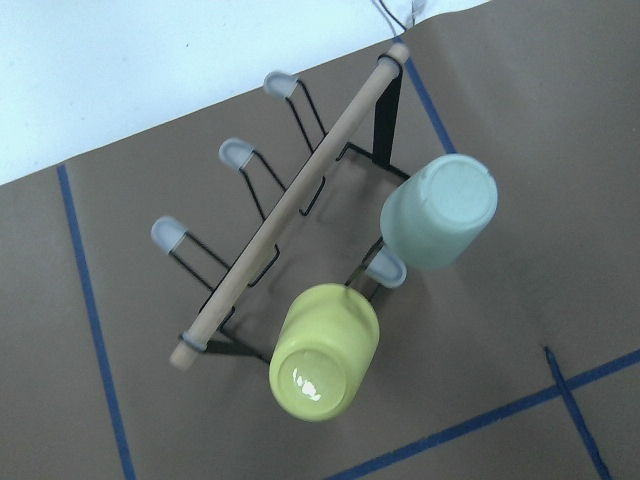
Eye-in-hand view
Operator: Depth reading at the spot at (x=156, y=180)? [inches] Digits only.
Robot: 19.9
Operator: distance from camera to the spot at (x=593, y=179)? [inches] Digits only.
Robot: 18.6
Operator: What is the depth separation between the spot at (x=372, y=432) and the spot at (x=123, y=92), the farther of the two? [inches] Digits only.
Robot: 9.2
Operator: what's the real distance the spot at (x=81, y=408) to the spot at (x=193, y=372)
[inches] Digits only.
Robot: 4.5
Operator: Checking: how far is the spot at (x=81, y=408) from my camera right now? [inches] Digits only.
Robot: 17.8
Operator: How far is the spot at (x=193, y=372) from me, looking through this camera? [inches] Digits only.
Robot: 17.8
